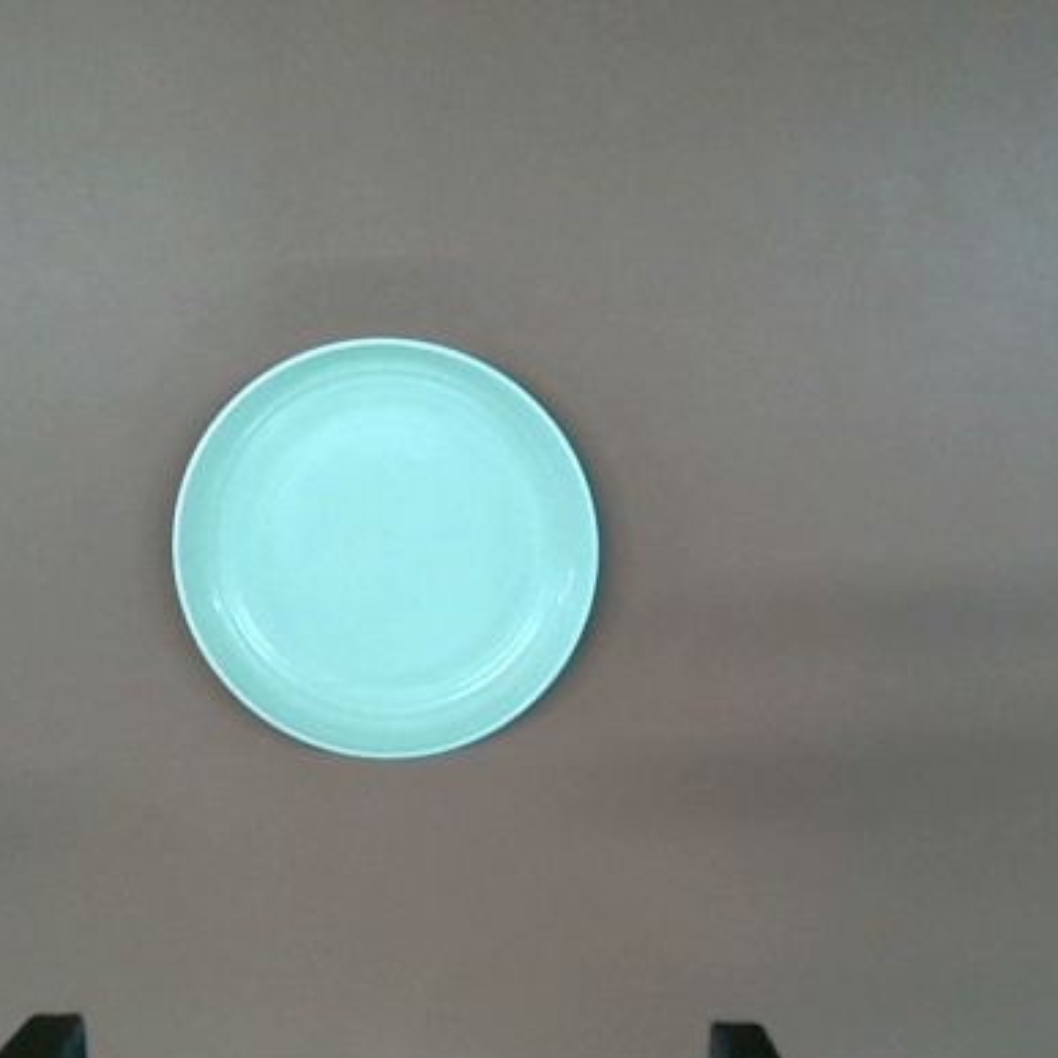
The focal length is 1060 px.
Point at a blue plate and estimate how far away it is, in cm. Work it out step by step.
Pixel: (389, 526)
Edges: (173, 548), (597, 548)
Apparent size = 597 − 173 = 424 px
Actual size ≈ 19.8 cm
Distance from the camera = focal length × actual size / apparent size = 1060 × 19.8 / 424 = 49.5 cm
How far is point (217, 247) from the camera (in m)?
0.48
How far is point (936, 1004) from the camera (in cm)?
58.1
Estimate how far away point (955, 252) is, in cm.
48.5
